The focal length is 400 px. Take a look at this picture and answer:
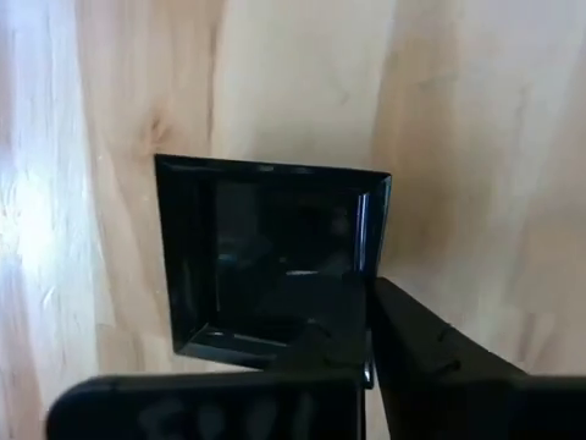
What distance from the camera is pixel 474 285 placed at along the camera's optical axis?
0.13 metres

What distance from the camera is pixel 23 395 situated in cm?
19.2

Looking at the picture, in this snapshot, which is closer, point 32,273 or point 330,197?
point 330,197

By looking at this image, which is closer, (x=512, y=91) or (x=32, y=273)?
(x=512, y=91)

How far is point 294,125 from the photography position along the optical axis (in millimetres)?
124

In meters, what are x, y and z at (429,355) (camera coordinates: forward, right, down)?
(0.062, 0.022, 0.022)

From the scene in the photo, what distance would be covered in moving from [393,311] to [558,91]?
8.0cm

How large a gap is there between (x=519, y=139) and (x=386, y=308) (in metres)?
0.07

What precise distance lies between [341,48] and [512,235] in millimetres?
78

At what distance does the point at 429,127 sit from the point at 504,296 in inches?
2.44

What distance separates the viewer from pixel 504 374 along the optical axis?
55 millimetres

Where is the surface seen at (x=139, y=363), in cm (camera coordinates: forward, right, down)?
(16.8, -6.2, 5.9)

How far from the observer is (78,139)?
0.14 meters

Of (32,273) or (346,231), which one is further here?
(32,273)

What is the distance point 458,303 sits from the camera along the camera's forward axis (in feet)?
0.42

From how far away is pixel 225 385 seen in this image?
0.04m

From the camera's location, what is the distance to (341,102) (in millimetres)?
119

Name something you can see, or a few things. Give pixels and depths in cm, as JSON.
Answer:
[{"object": "square mini plate", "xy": [267, 259], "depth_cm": 12.4}]
